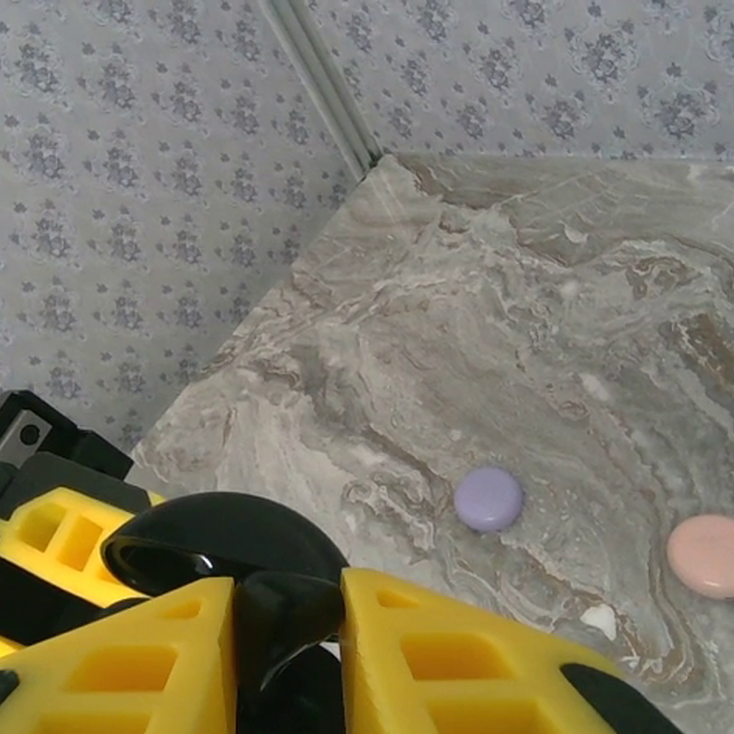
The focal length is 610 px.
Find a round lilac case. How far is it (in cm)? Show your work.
Pixel: (488, 498)
Endpoints: (465, 524), (513, 475)
Span in pixels = √((513 - 465)² + (524 - 475)²) = 69 px
Physical span ≈ 5.1 cm
Depth = focal length × physical span / span in pixels = 610 × 5.1 / 69 = 45.1 cm
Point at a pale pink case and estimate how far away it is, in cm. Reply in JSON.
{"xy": [717, 554], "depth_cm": 35.1}
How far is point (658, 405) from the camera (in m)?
0.439
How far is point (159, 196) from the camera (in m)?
0.747
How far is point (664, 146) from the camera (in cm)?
58.7
